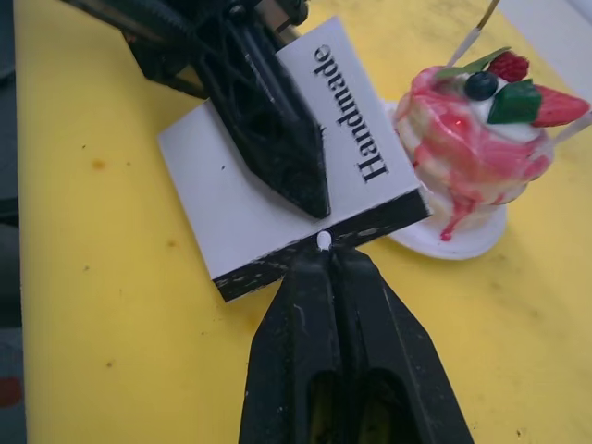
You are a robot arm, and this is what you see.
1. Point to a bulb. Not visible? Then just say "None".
None
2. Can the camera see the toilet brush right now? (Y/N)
N.
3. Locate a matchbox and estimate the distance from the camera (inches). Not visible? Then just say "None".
column 250, row 215, 5.3 inches
